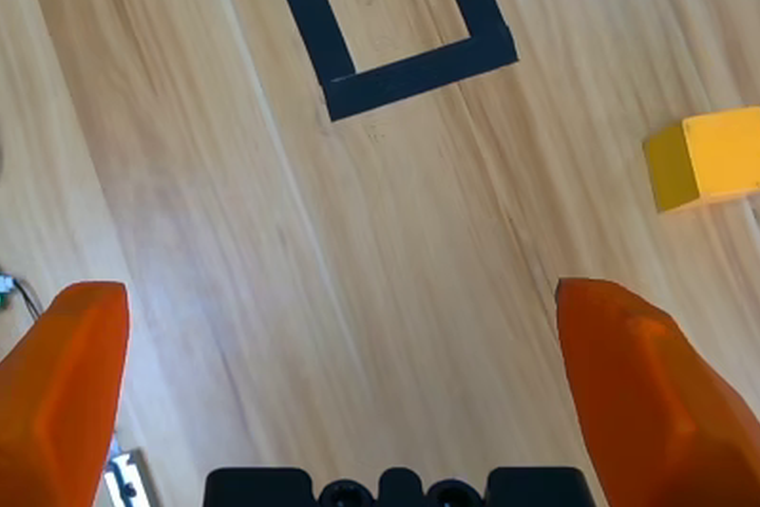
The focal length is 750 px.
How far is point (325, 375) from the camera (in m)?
0.36
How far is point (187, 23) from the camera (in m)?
0.38
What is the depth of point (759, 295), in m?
0.38
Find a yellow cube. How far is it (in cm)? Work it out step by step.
Pixel: (719, 154)
Edges: (703, 116), (719, 200)
Span in the image = √((719 − 703)² + (200 − 116)²) = 86 px
Real span ≈ 4.0 cm
Depth = focal length × real span ÷ span in the image = 750 × 4.0 ÷ 86 = 34.9 cm
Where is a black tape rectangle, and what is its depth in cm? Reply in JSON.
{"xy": [356, 92], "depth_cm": 37.7}
